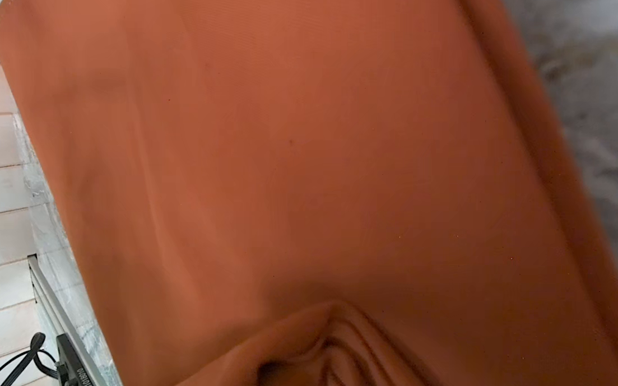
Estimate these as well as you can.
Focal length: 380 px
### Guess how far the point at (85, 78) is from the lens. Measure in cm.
The camera is 16.4cm from the point at (85, 78).

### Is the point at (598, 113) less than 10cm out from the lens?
Yes

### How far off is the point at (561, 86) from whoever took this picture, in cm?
5.7cm, roughly.

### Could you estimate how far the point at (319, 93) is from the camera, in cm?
Somewhere near 7.7cm.

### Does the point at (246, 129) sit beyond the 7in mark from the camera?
No

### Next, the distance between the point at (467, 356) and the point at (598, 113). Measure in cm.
Roughly 4.0cm in a straight line.

